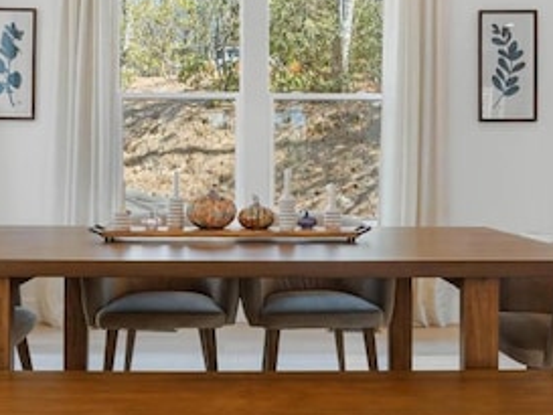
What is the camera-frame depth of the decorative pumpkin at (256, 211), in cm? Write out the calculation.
Edges: (244, 206), (268, 229)
Real size parallel to the image plane ~ 11.2 cm
Size in the image = sqrt((268 - 244)**2 + (229 - 206)**2) = 33 px
Focal length ~ 720 px
Distance from the camera = focal length * real size / size in the image = 720 * 11.2 / 33 = 244.4 cm
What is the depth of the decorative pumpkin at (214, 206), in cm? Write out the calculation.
Edges: (186, 211), (236, 211)
Real size parallel to the image plane ~ 16.8 cm
Size in the image = 236 - 186 = 50 px
Distance from the camera = focal length * real size / size in the image = 720 * 16.8 / 50 = 241.9 cm
